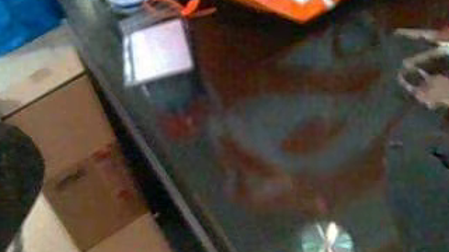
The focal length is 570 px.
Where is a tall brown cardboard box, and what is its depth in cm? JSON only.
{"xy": [94, 198], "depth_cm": 96.0}
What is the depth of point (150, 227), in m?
1.02
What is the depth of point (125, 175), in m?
0.96
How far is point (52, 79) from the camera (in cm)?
105.1
